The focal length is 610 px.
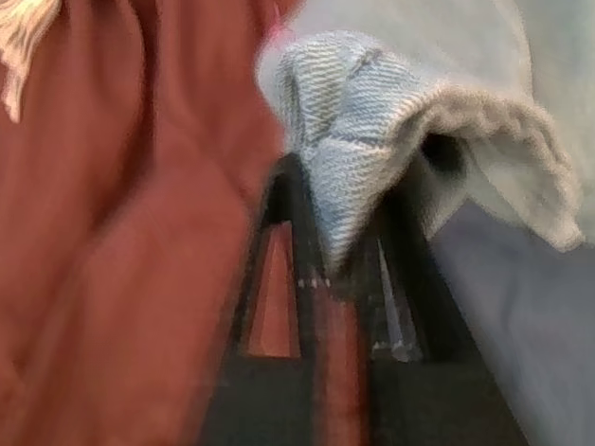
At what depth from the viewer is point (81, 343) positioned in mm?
358

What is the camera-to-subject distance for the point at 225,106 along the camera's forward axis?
37.9cm

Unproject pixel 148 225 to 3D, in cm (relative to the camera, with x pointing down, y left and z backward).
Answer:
(0.1, 9.3, -37.2)

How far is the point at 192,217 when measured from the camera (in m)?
0.368

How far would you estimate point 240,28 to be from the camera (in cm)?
38.3

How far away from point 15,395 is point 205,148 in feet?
0.603

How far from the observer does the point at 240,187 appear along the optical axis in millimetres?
368

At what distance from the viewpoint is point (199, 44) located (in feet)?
1.249

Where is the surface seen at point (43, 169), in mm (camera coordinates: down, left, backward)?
(-35, 163, -379)

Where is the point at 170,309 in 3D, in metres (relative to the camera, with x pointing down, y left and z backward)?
(0.051, 0.077, -0.363)

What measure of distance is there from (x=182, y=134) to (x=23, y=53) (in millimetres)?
120

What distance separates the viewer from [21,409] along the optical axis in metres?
0.348

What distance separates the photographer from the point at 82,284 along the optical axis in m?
0.361

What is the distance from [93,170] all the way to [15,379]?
5.22 inches

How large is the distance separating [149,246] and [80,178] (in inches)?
2.51

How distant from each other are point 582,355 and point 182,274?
24.3cm

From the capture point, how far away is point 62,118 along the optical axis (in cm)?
38.3

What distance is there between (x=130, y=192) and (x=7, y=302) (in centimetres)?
9.9
